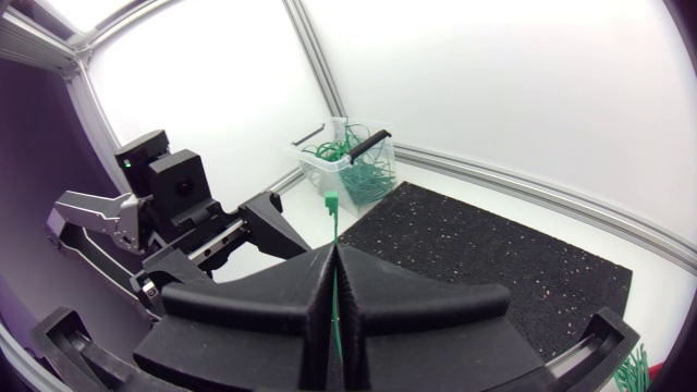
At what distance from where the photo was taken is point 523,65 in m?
0.321

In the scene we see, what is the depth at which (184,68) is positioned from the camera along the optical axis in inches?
22.64

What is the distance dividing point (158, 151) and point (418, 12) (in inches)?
21.40

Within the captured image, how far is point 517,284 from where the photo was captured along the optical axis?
293mm

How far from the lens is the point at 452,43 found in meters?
0.417

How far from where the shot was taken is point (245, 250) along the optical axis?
0.645m

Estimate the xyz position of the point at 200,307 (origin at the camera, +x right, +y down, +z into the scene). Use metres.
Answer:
(-0.026, 0.024, 0.037)

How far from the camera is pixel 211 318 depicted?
38mm

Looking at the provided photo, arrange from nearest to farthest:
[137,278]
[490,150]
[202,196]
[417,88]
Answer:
[137,278] < [202,196] < [490,150] < [417,88]

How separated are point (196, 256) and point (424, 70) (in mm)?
578

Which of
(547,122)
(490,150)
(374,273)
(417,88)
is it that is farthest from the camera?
(417,88)

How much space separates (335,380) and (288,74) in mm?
838

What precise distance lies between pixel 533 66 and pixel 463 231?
1.130ft

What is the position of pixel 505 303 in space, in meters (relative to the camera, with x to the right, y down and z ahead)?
(0.036, 0.026, 0.040)

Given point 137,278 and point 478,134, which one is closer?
point 137,278

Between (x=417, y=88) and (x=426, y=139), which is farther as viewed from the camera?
(x=426, y=139)

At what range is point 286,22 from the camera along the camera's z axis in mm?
704

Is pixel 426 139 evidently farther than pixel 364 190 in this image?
Yes

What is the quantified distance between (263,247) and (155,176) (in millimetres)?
112

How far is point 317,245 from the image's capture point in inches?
22.27

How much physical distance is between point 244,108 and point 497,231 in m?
0.757

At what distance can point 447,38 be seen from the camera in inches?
16.56

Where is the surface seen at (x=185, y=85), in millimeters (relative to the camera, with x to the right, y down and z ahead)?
(-454, -293, 594)
